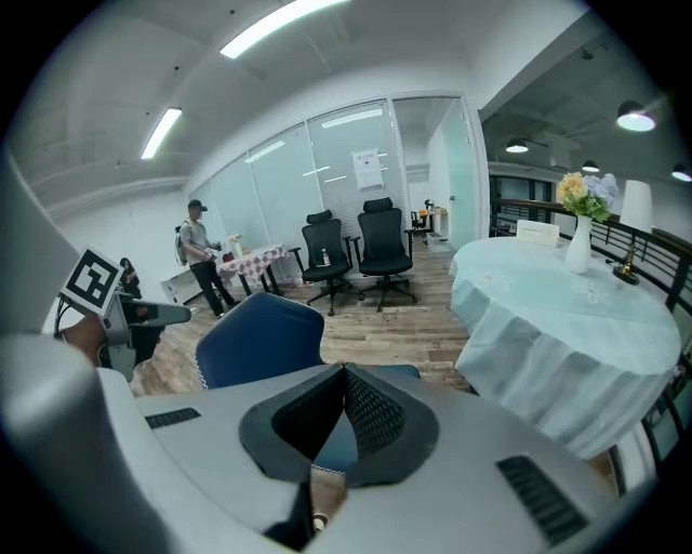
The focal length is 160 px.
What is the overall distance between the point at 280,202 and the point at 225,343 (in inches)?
96.70

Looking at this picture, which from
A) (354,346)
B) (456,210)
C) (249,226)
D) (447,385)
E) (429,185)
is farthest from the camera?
(429,185)

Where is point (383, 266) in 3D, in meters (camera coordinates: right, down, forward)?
(0.355, -0.157, 1.533)

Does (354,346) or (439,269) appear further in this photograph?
(439,269)

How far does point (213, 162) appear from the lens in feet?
7.237

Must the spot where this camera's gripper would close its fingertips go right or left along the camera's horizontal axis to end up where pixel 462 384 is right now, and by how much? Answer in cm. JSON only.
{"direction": "right", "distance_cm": 69.0}

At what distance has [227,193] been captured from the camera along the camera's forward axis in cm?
236.9

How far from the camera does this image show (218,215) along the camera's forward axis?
2.607 meters

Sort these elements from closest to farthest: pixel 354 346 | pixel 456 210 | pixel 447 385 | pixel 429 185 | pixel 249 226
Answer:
pixel 447 385
pixel 354 346
pixel 456 210
pixel 249 226
pixel 429 185

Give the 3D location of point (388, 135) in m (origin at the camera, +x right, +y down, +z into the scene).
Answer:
(0.513, -1.781, 1.545)

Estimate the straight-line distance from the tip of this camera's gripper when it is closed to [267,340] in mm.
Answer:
397

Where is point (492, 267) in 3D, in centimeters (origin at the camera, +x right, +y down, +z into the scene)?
(49.0, -5.2, 43.9)

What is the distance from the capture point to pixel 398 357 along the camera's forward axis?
106.9 cm

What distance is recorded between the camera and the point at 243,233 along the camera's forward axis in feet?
8.614

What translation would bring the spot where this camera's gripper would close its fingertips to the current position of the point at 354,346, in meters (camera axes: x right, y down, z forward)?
(0.070, 0.455, 1.148)

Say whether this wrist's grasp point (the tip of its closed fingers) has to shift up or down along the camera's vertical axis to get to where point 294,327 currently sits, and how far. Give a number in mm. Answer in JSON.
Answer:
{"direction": "down", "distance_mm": 90}

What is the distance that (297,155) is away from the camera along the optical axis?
187.2 cm

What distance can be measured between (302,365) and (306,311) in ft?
0.609

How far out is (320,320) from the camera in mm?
580

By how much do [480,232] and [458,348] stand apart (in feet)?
5.367

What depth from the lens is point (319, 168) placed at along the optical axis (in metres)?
1.894

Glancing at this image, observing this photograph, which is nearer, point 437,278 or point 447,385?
point 447,385

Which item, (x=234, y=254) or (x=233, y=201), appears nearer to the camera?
(x=234, y=254)

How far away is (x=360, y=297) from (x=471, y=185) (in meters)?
2.056

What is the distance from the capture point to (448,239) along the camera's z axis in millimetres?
2858

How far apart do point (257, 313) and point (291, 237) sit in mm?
2221

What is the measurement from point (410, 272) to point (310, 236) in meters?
1.460
